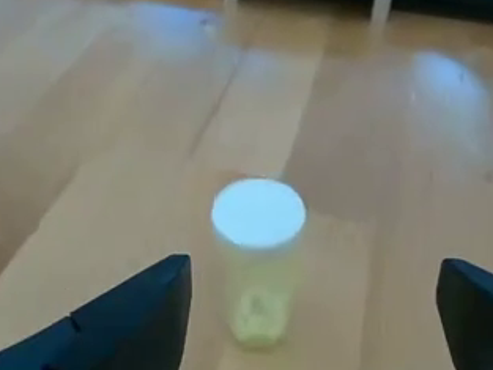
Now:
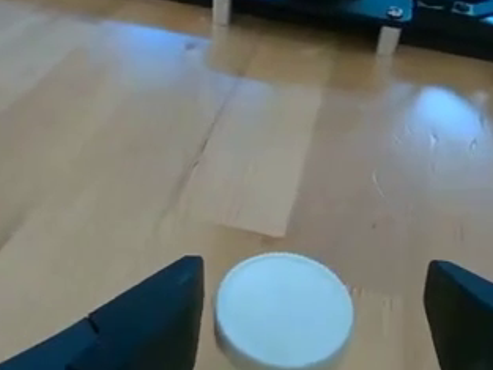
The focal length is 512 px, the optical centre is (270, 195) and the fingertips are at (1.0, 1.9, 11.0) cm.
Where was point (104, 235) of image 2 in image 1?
[139, 181]
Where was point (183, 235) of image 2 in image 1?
[200, 179]
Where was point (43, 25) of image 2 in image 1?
[78, 9]
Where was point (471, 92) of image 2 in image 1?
[456, 51]
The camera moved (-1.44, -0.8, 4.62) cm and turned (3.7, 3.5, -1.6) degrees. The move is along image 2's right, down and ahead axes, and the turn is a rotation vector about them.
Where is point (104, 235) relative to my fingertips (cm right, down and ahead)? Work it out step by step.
In image 1: (139, 181)
Lens distortion: small
Without the rotation = (139, 181) rotated by (-3.7, -3.5, 1.6) degrees = (105, 210)
Shift in y = 210 − 235 = -25 px
Pixels from centre = 210 − 195 = 15 px
Depth = (focal length × move down − pixels from centre × move ahead) ÷ shift = (512 × (-0.8) − 15 × 4.62) ÷ (-25) = (-409.6 − 69.3) ÷ (-25) = -478.9 ÷ (-25) = 19.2 cm
Right of the camera = (x − centre x) × depth ÷ focal length = (104 − 270) × 19.2 ÷ 512 = -6.2 cm
Down from the camera = (y − centre y) × depth ÷ focal length = (235 − 195) × 19.2 ÷ 512 = 1.5 cm
From the fingertips = (right, down, depth) − fingertips = (-6.2, 1.5, 19.2) − (1.0, 1.9, 11.0) = (-7.2, -0.4, 8.2) cm
Between the fingers? no
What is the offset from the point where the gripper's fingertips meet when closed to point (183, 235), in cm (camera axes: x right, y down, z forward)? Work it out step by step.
In image 1: (200, 179)
Lens distortion: small
Without the rotation = (200, 179) rotated by (-3.7, -3.5, 1.6) degrees = (168, 210)
Shift in y = 210 − 235 = -25 px
Pixels from centre = 210 − 195 = 15 px
Depth = (focal length × move down − pixels from centre × move ahead) ÷ shift = (512 × (-0.8) − 15 × 4.62) ÷ (-25) = (-409.6 − 69.3) ÷ (-25) = -478.9 ÷ (-25) = 19.2 cm
Right of the camera = (x − centre x) × depth ÷ focal length = (183 − 270) × 19.2 ÷ 512 = -3.3 cm
Down from the camera = (y − centre y) × depth ÷ focal length = (235 − 195) × 19.2 ÷ 512 = 1.5 cm
From the fingertips = (right, down, depth) − fingertips = (-3.3, 1.5, 19.2) − (1.0, 1.9, 11.0) = (-4.3, -0.4, 8.2) cm
Between the fingers? no
